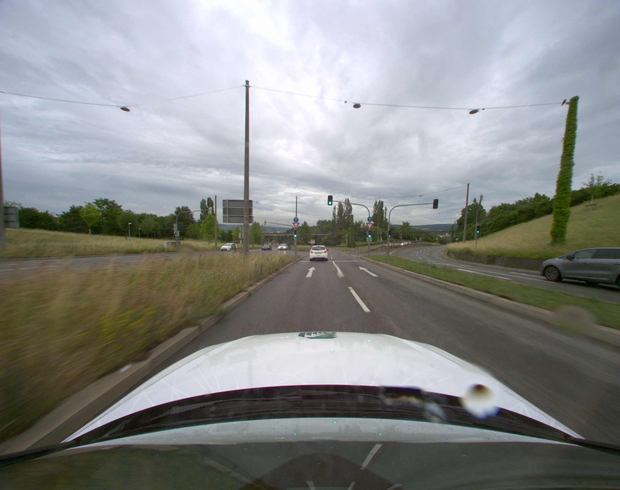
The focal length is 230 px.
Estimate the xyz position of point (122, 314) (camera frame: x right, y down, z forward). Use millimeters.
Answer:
(-3016, 1098, 3639)

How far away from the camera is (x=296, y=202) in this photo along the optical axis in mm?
52711

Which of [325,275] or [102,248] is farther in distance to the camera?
[102,248]

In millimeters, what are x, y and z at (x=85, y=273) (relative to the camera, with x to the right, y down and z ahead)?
(-5096, 662, 5174)

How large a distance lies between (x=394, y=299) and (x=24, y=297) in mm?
7253

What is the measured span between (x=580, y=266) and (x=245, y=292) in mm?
13436

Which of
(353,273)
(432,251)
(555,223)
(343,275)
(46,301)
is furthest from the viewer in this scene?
(432,251)

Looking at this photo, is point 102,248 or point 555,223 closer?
point 555,223

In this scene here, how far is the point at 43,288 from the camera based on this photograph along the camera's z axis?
4249 mm

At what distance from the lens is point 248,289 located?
7.22 m

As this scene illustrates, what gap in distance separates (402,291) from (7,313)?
800cm

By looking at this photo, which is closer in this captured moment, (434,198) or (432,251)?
(434,198)

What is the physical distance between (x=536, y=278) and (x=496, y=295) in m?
8.44

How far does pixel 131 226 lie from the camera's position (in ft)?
166

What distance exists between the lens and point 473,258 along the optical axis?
2376 centimetres

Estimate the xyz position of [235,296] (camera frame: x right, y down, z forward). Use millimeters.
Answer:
(-2136, 1414, 6310)

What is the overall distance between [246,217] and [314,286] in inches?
347

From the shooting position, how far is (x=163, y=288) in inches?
193

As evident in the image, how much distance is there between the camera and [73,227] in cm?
6275

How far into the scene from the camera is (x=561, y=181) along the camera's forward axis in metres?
16.2

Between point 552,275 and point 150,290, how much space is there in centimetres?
1580

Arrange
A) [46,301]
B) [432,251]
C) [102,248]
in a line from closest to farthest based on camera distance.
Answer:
[46,301] < [102,248] < [432,251]

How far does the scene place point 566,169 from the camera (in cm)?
1610
